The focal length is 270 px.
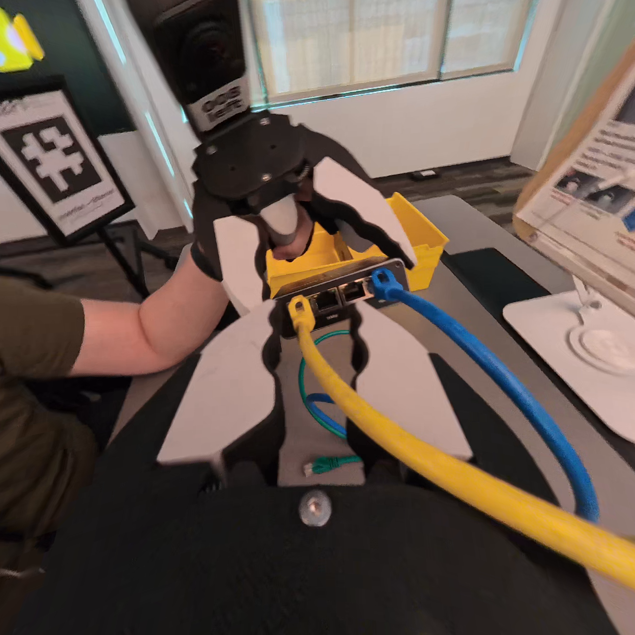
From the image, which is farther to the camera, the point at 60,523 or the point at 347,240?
the point at 60,523

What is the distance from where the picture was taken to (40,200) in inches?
25.32

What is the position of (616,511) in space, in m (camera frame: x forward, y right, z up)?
(0.248, 0.277, -0.179)

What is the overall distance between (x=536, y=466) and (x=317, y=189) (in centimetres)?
17.0

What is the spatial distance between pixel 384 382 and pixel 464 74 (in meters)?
3.468

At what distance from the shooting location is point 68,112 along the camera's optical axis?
2.181 feet

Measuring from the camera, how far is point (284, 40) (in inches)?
83.06

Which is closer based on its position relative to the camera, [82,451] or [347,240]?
[347,240]

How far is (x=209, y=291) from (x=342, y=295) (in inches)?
9.90

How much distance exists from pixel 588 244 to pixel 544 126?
3.315 meters

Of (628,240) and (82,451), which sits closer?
(628,240)

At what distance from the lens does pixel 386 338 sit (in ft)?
0.330

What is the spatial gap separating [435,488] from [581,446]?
361 millimetres

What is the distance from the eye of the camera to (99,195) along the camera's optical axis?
2.496 ft

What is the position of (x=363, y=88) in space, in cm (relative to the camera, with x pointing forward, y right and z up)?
(238.0, 41.4, 199.8)

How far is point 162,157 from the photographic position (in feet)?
7.010

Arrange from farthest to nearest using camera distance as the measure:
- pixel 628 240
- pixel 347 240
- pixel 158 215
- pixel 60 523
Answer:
pixel 158 215 → pixel 60 523 → pixel 628 240 → pixel 347 240

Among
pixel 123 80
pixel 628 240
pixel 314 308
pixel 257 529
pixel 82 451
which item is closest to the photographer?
pixel 257 529

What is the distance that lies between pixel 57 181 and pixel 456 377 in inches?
37.53

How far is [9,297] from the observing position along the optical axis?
31.4 centimetres

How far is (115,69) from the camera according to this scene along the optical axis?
1.809 metres

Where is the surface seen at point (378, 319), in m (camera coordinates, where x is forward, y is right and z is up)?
(0.111, 0.025, -0.001)

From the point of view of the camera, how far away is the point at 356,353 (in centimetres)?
10.4
